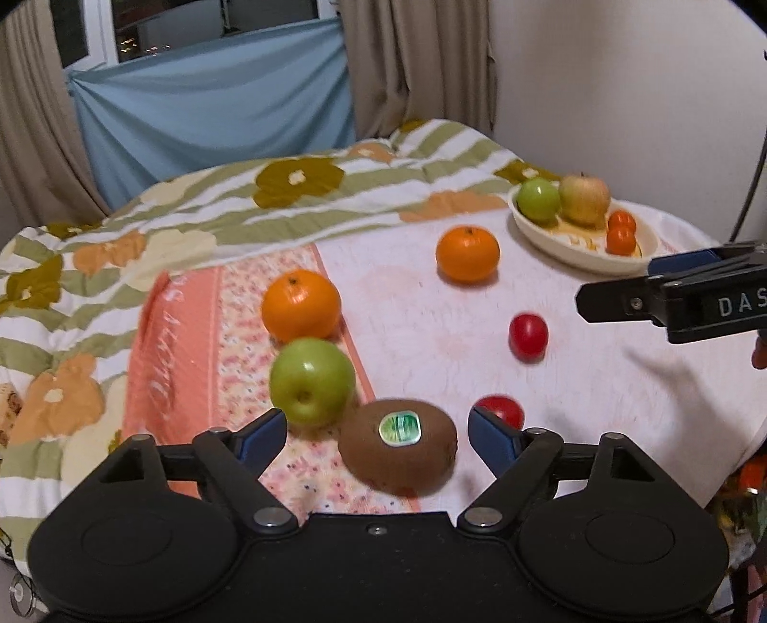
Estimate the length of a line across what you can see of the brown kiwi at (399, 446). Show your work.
Physical size ≈ 6.3 cm
Endpoints: (338, 446), (457, 446)
Size in pixels = 457 − 338 = 119 px
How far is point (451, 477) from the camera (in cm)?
19.2
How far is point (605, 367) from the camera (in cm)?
23.9
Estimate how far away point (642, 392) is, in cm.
21.8
